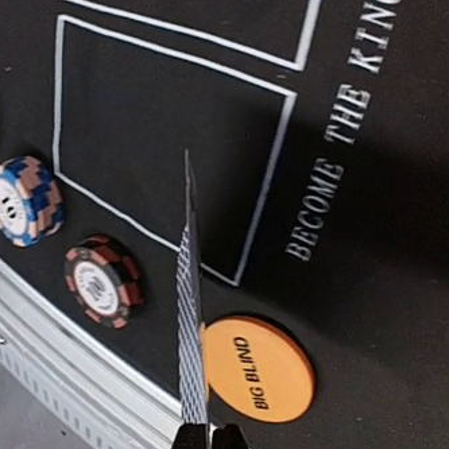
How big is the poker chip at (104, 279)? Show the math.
True span ≈ 3.6 cm
Edges: (81, 244), (129, 315)
Span in pixels = √((129 − 81)² + (315 − 244)²) = 86 px
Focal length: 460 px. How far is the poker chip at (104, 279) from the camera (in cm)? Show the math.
Depth = focal length × true span ÷ span in pixels = 460 × 3.6 ÷ 86 = 19.3 cm
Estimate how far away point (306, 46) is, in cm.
11.2
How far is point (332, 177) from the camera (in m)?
0.122
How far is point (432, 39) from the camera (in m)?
0.094
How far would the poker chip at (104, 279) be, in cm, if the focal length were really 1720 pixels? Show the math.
Depth = focal length × true span ÷ span in pixels = 1720 × 3.6 ÷ 86 = 72.0 cm
